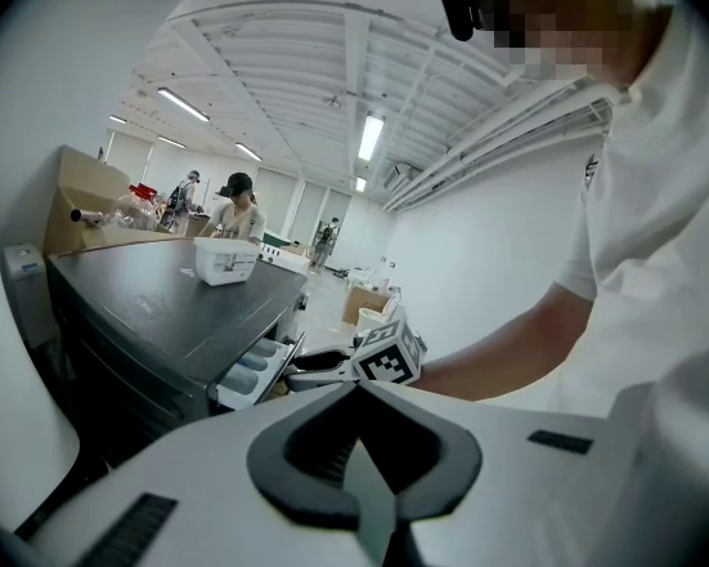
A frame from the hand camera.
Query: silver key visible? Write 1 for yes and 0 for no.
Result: 0
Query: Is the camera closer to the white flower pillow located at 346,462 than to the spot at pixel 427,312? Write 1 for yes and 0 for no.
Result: I don't see any white flower pillow in this image.
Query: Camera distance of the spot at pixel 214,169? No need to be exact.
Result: Approximately 4.3 m.
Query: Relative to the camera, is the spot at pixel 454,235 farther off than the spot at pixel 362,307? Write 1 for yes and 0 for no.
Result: 0
